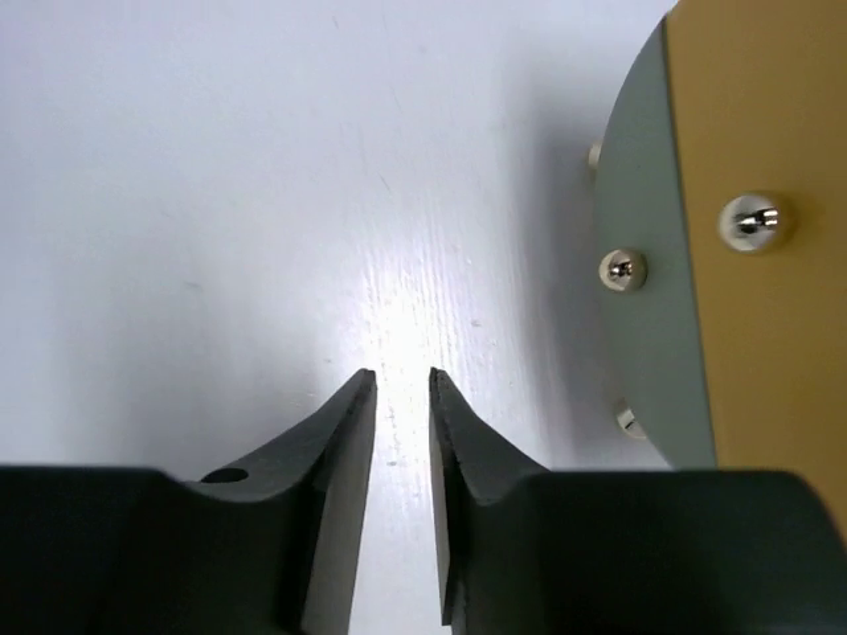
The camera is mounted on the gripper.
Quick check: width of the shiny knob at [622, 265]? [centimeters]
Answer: about 2.1 cm
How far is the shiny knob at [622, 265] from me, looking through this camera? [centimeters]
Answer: about 24.2 cm
